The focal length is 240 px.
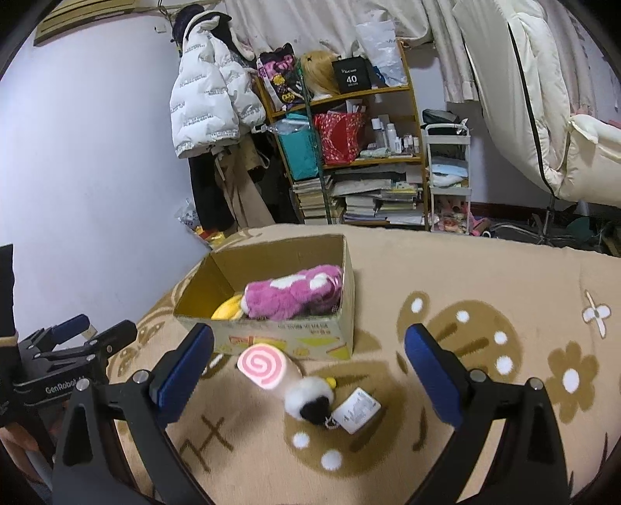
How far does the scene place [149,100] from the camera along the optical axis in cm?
95.1

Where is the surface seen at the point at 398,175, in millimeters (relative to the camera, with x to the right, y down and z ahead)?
(438, -408, 1072)

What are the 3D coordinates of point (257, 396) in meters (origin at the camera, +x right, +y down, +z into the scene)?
(-0.073, 0.195, 0.294)

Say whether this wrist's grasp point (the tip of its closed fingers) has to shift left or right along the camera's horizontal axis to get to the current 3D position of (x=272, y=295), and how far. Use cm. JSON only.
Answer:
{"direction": "left", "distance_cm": 3.9}

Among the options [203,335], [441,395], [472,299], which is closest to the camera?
[441,395]

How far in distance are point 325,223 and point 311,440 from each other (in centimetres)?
111.9

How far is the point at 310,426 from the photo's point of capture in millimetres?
244

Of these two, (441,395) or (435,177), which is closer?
(441,395)

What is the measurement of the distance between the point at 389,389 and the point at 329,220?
3.069ft

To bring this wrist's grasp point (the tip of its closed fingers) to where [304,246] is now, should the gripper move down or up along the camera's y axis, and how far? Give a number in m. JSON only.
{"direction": "up", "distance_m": 0.055}

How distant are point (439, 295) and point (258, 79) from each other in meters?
1.170

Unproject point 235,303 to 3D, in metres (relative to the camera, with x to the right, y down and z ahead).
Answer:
(-0.112, 0.069, 0.345)

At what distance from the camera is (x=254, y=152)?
118.1 centimetres

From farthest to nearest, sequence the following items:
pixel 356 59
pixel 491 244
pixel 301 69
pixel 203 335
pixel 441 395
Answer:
pixel 301 69, pixel 356 59, pixel 491 244, pixel 203 335, pixel 441 395

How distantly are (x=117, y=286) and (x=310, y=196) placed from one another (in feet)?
3.835

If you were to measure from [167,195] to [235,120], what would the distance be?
0.643m

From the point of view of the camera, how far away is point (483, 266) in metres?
0.360

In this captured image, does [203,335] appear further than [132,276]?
No

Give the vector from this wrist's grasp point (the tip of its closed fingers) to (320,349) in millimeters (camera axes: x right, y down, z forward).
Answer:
(14, 80, 163)

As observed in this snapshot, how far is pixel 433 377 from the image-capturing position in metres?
0.075

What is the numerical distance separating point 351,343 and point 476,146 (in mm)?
1246

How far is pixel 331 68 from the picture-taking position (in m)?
0.828

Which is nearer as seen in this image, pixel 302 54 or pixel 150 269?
pixel 302 54

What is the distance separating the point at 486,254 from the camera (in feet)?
1.247

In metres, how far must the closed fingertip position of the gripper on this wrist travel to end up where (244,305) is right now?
0.129

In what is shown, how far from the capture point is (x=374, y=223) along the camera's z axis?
47.39 inches

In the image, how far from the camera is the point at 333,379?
28.0cm
